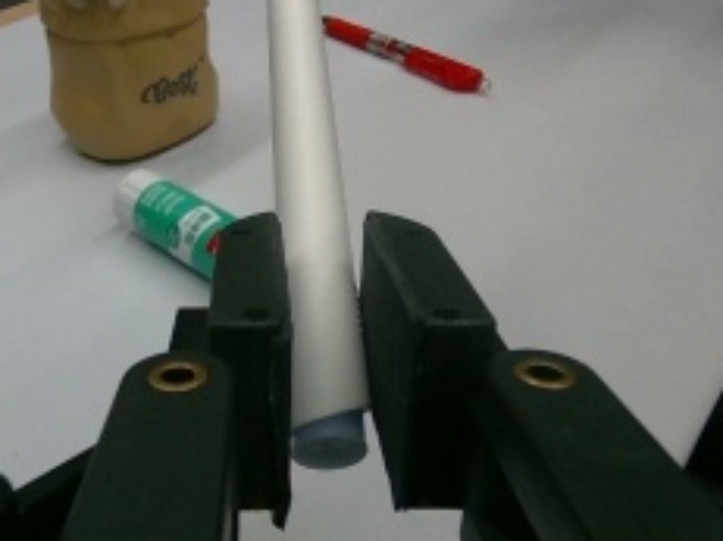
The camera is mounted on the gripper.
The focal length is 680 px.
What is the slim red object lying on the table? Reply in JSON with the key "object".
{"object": "pen"}
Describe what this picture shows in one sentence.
A black gripper is positioned around a long white rod with a bluish end, above a pale table holding a tan container, a green and white tube and a red pen.
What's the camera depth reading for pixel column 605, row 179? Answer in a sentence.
It's 317 mm away.
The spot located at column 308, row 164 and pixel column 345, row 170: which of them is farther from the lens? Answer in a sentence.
I'd go with pixel column 345, row 170.
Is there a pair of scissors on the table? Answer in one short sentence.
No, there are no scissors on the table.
